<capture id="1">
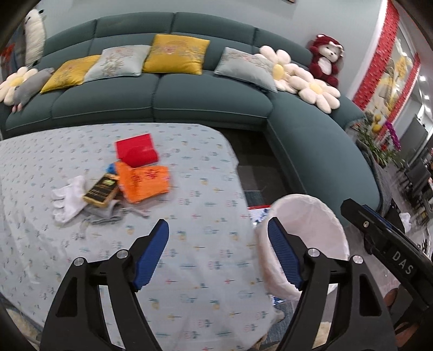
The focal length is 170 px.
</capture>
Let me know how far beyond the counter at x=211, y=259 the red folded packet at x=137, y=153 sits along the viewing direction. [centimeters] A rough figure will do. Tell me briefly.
Roughly 8 cm farther from the camera.

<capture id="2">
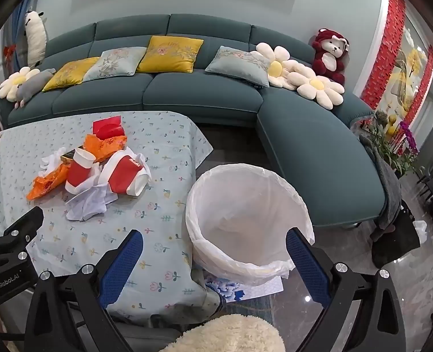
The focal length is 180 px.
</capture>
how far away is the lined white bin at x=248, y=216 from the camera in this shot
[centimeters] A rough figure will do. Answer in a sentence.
I'd say 49 cm.

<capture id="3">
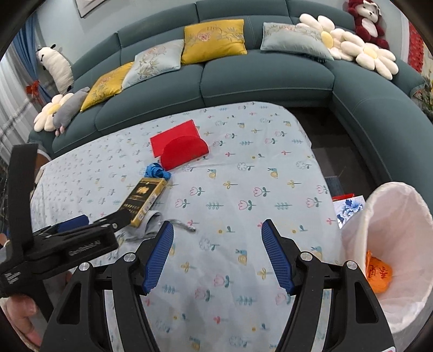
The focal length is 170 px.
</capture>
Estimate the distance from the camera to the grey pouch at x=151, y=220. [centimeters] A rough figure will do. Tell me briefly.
Estimated at 23 cm.

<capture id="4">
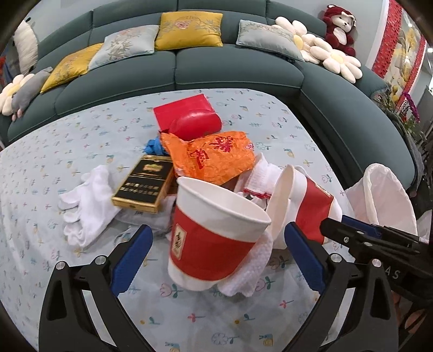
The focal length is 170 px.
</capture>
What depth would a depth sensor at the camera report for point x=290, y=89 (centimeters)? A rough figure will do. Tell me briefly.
About 76 cm from the camera.

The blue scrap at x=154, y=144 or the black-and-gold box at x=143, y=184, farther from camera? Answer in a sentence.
The blue scrap lies farther out.

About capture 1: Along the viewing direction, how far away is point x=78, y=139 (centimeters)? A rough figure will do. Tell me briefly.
Around 36 cm.

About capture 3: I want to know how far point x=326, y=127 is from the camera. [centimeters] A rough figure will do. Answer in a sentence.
It's 87 cm away.

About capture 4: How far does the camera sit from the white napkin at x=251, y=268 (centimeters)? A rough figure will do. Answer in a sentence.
I'd estimate 12 cm.

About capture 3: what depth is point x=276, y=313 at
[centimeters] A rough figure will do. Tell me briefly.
Depth: 14 cm.

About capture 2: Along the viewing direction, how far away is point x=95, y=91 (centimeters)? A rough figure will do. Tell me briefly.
About 80 cm.

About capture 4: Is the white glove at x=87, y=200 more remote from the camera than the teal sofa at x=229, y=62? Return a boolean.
False

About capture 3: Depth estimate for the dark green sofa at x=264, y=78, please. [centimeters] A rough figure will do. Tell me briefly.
Roughly 64 cm from the viewpoint.

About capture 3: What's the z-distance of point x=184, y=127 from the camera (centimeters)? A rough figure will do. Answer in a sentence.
It's about 29 cm away.

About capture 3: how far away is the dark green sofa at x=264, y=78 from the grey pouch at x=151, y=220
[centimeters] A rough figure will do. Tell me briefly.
Somewhere around 74 cm.

